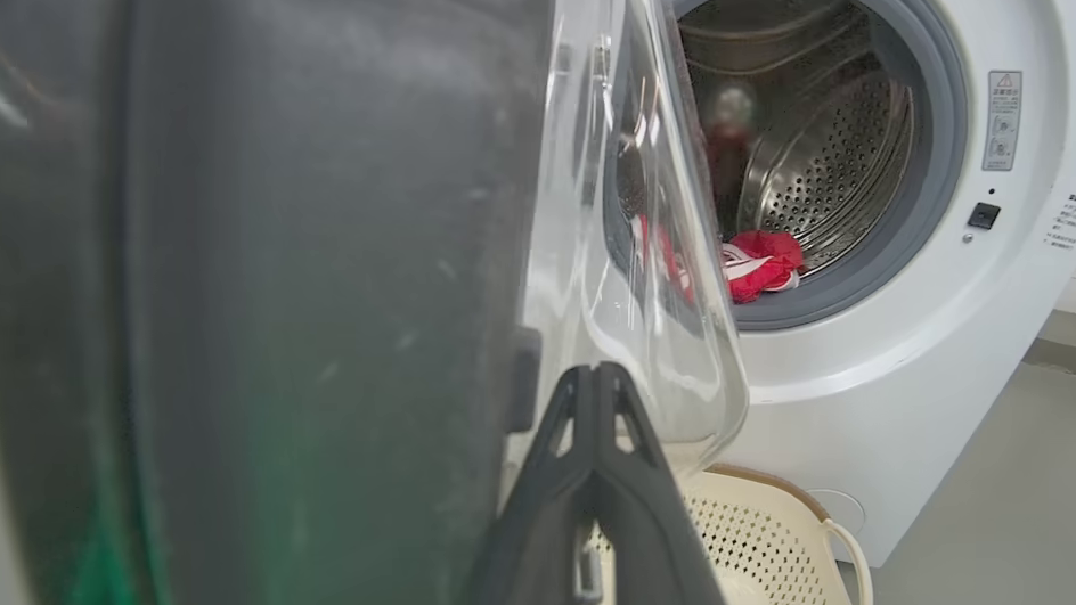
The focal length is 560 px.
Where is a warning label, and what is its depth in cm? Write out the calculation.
Pixel: (1003, 80)
Edges: (999, 170), (1006, 71)
Span in the image = sqrt((1006 - 999)**2 + (170 - 71)**2) = 99 px
Real span ~ 7.4 cm
Depth = focal length * real span / span in the image = 560 * 7.4 / 99 = 41.9 cm
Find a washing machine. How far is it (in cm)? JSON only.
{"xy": [947, 34], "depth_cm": 39.9}
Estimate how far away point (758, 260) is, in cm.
55.5
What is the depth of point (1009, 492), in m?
0.820
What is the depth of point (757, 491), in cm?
56.5
